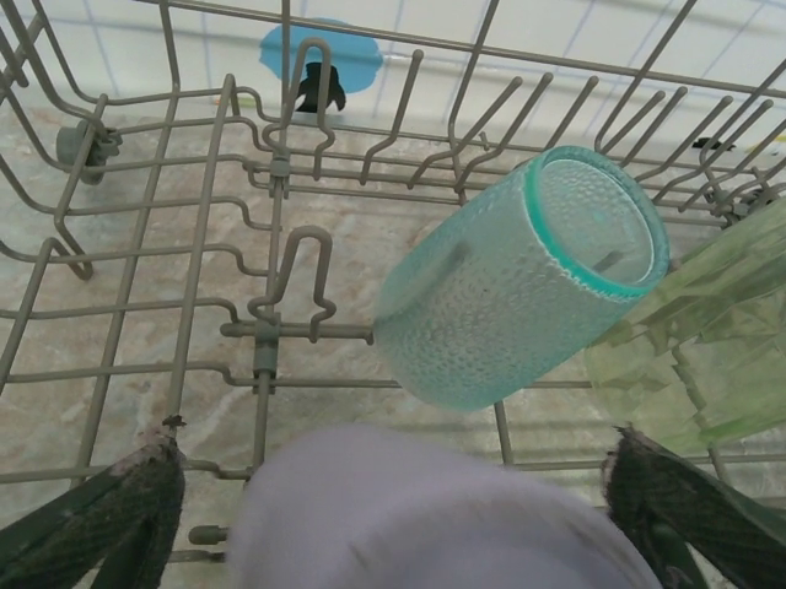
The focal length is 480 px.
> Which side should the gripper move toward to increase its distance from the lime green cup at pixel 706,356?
Left.
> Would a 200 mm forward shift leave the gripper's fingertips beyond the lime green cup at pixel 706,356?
Yes.
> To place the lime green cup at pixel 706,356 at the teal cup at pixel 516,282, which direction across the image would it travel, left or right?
Left.
